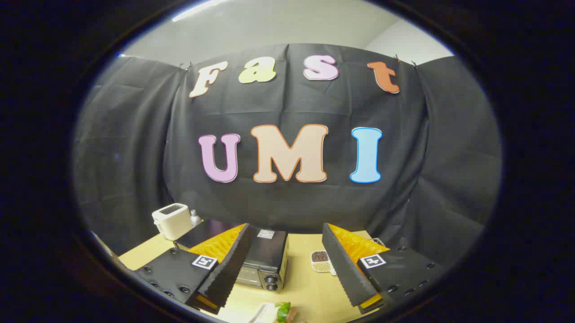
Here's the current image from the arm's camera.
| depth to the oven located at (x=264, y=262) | 11.5 in |
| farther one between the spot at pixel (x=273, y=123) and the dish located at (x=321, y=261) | the spot at pixel (x=273, y=123) |
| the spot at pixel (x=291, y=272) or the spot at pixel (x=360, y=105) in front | the spot at pixel (x=291, y=272) |
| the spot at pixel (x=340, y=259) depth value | 3.1 in |
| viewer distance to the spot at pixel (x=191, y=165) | 29.4 in |
